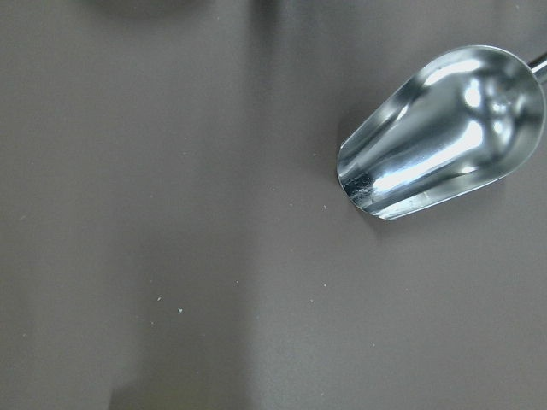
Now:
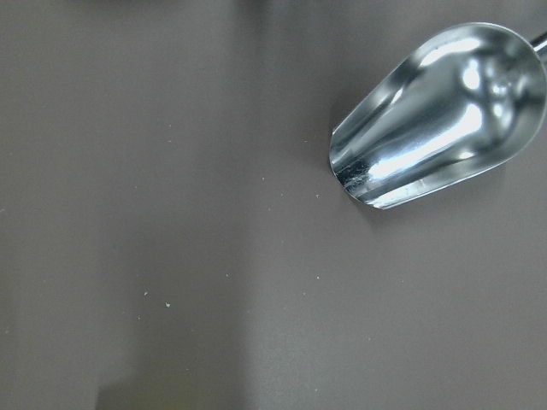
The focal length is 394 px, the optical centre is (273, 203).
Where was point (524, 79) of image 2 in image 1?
[522, 98]
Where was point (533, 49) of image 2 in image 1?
[531, 70]
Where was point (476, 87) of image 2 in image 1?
[477, 105]
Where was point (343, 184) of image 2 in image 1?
[349, 196]
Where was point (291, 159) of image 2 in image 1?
[300, 171]
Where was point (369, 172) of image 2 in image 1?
[374, 185]
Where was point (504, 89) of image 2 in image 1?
[504, 107]
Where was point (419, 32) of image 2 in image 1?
[423, 52]
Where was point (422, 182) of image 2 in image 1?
[426, 194]
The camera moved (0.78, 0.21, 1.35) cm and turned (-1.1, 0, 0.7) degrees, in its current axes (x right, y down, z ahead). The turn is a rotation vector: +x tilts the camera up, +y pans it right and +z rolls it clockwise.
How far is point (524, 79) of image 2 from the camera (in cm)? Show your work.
Same point in image 1: (522, 98)
Lens distortion: small
Corrected for the turn = (522, 98) rotated by (1.1, 0, -0.7) degrees = (522, 87)
Disparity in y = 87 - 79 = 8 px, too small to triangulate
Depth by eye: about 27.8 cm
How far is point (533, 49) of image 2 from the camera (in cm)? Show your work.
Same point in image 1: (531, 70)
Lens distortion: small
Corrected for the turn = (531, 70) rotated by (1.1, 0, -0.7) degrees = (531, 58)
Disparity in y = 58 - 49 = 9 px, too small to triangulate
Depth by eye: about 27.6 cm
